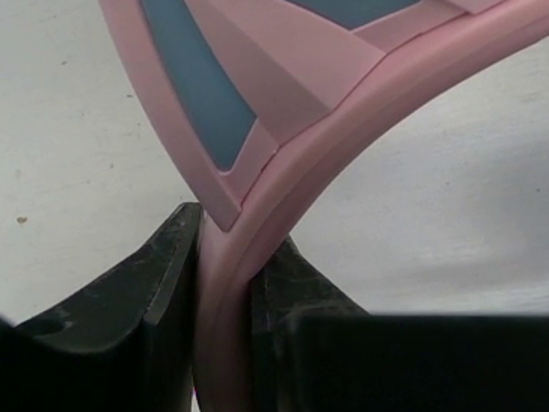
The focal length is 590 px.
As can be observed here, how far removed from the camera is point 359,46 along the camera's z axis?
0.079 m

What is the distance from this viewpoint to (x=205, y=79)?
3.23 inches

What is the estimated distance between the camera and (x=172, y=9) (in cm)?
7.5

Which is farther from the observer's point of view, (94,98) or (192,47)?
(94,98)

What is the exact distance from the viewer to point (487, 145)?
312mm

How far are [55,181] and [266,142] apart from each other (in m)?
0.303

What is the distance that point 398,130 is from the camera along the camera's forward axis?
0.319 m

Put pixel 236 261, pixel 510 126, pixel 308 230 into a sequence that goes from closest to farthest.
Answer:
pixel 236 261 → pixel 510 126 → pixel 308 230

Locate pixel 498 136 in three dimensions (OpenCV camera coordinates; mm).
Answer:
(116, -36, 310)

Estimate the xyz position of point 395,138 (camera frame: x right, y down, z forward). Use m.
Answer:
(0.065, -0.037, 0.320)

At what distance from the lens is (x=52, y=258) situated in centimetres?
36.7

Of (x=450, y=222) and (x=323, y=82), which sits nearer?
(x=323, y=82)

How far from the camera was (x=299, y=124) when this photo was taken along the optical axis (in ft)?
0.282

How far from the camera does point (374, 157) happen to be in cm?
32.3

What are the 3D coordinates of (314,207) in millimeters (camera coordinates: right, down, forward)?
(22, 0, 333)

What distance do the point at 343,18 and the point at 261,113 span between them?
18 millimetres

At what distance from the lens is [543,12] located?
0.240 feet

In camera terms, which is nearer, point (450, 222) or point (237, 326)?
point (237, 326)

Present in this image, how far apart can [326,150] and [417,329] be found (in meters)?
0.054

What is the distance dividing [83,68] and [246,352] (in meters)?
0.284

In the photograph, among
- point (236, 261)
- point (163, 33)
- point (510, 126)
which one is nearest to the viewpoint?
point (163, 33)

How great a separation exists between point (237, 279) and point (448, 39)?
5.1 cm
